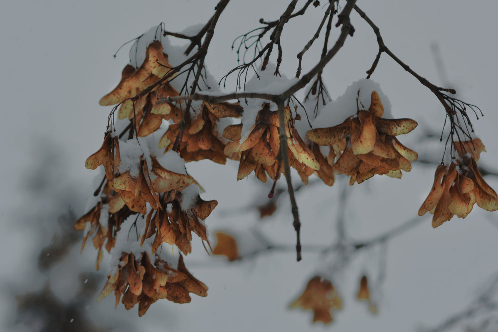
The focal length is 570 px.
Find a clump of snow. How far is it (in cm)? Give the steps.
Location: (349, 103)
Opposite edges: (311, 123), (381, 90)
Span in pixels = √((381 − 311)² + (123 − 90)²) = 77 px
Physical span ≈ 5.7 cm
Depth = focal length × physical span ÷ span in pixels = 570 × 5.7 ÷ 77 = 42.2 cm
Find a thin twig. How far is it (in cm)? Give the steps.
Location: (287, 175)
Opposite edges: (278, 103), (299, 260)
Span in pixels = √((299 − 278)² + (260 − 103)²) = 158 px
Physical span ≈ 8.6 cm
Depth = focal length × physical span ÷ span in pixels = 570 × 8.6 ÷ 158 = 31.0 cm
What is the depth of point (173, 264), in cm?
46.9
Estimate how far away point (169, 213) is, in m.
0.409
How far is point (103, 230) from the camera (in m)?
0.512
